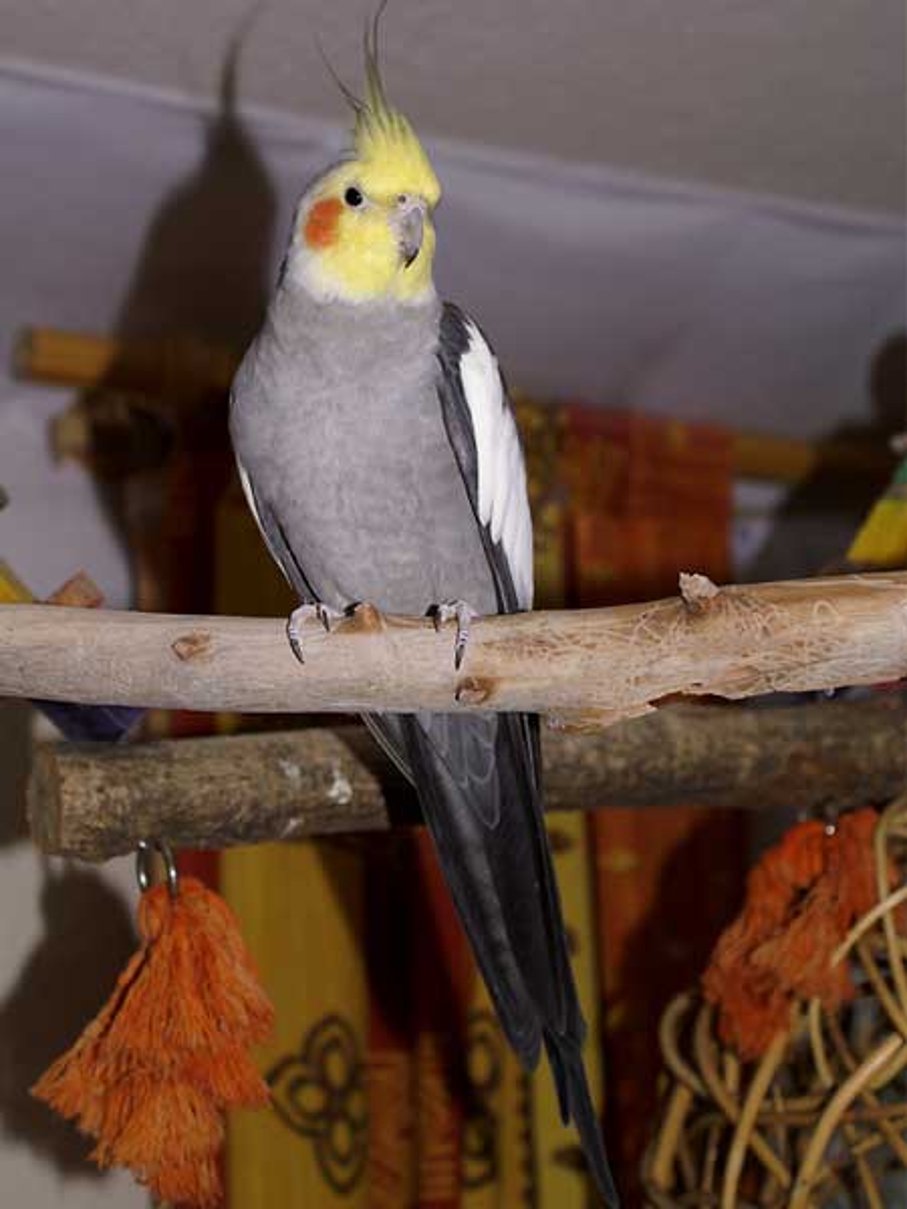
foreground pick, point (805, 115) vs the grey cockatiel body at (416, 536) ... grey cockatiel body at (416, 536)
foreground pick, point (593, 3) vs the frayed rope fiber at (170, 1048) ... frayed rope fiber at (170, 1048)
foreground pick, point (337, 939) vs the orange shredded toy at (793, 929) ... orange shredded toy at (793, 929)
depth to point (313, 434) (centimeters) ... 59.7
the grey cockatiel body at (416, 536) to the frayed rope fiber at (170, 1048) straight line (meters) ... 0.156
